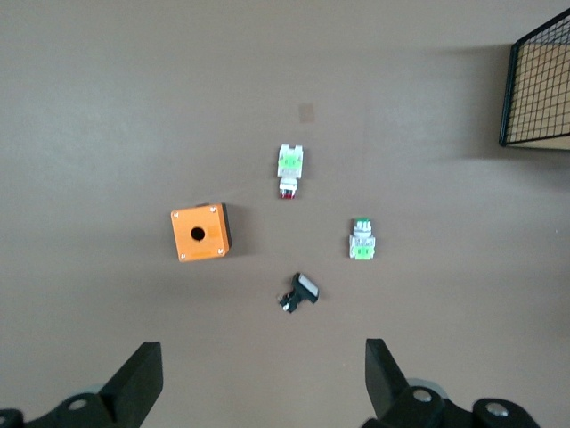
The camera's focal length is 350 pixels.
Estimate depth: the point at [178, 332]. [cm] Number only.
60
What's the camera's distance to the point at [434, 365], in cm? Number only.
60
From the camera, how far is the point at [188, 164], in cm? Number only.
56
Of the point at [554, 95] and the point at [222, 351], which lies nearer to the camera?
point at [554, 95]
